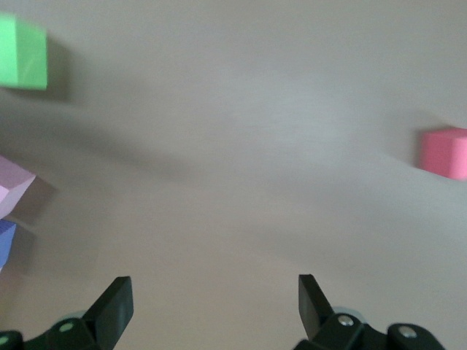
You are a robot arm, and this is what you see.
How far is the pink matte foam cube located at (443, 146) displaced vertically from the end effector's aim, in the end effector frame, in inches? No need to be exact. Answer in a sentence.

For the arm to point straight at the pink matte foam cube located at (443, 146), its up/down shift in the gripper's own frame is 3 inches up.

I'm teleoperating. How do I nudge the gripper in its own frame to get to the green block located at (23, 40), in inches? No need to be exact. Answer in a sentence.

For the tool tip to get to the green block located at (23, 40), move it 8 inches to the left, 7 inches up and 6 inches forward.

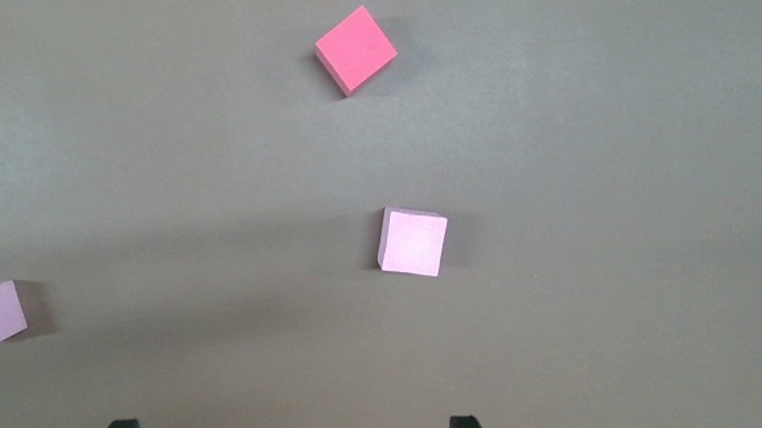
How far is the pink matte foam cube located at (353, 49) displaced vertically from the end effector's aim, in the end effector frame, in inches? No need to be exact. Answer in a sentence.

For the arm to point straight at the pink matte foam cube located at (353, 49), its up/down shift in the gripper's own frame is 8 inches up.

I'm teleoperating. How do I nudge the gripper in its own frame to get to the pink block located at (412, 239), in inches? No need to be exact. Answer in a sentence.

For the tool tip to get to the pink block located at (412, 239), move it 4 inches to the right, 0 inches up and 15 inches forward.

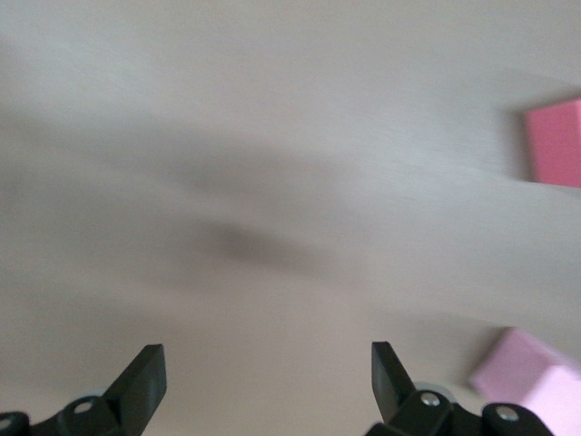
How far is the pink matte foam cube located at (523, 372) displaced vertically from the end effector's aim, in the end effector frame, in inches? No need to be exact. Answer in a sentence.

For the arm to point straight at the pink matte foam cube located at (523, 372), its up/down shift in the gripper's own frame is 3 inches down.

I'm teleoperating. How do I nudge the gripper in its own frame to get to the pink block located at (554, 126), in inches? No need to be exact. Answer in a sentence.

For the tool tip to get to the pink block located at (554, 126), move it 8 inches to the right, 5 inches up and 4 inches forward.

